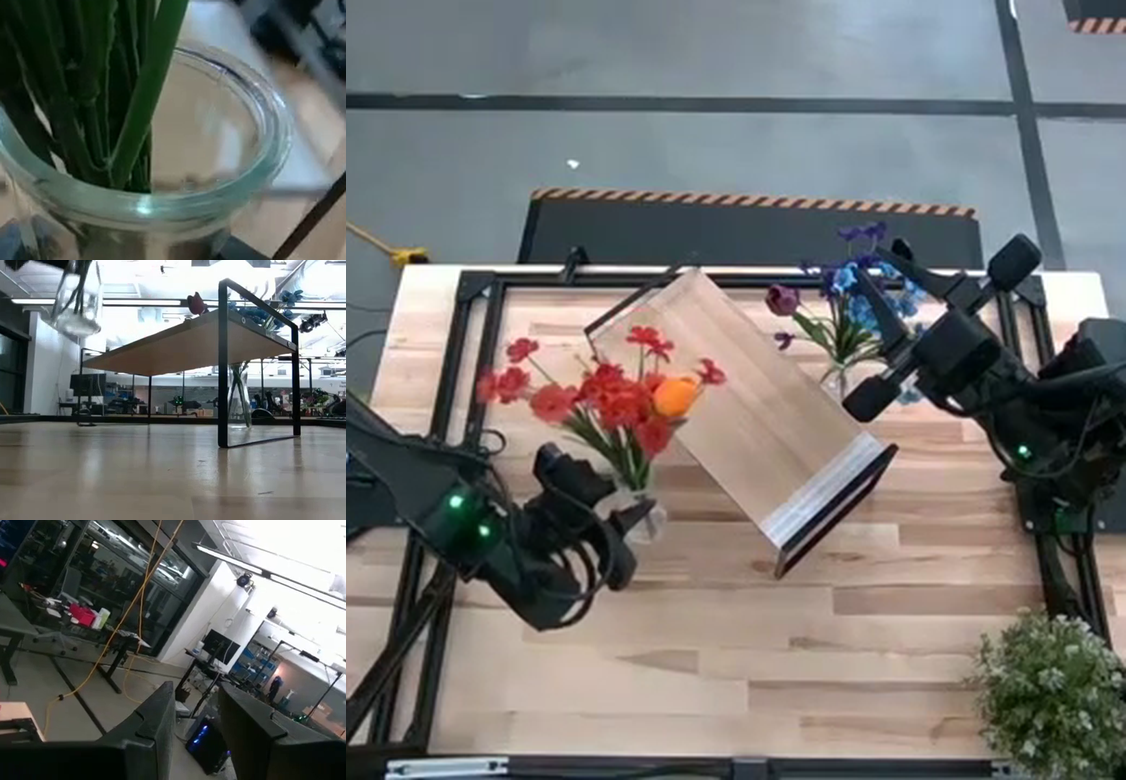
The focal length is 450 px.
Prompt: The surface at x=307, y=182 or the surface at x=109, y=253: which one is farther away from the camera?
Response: the surface at x=307, y=182

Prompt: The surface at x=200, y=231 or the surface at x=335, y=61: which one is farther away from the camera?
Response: the surface at x=335, y=61

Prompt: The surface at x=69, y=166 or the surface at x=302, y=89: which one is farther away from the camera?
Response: the surface at x=302, y=89

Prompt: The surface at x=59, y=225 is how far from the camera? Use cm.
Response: about 7.1 cm

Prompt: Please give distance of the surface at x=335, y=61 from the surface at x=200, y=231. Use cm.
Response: about 61.6 cm

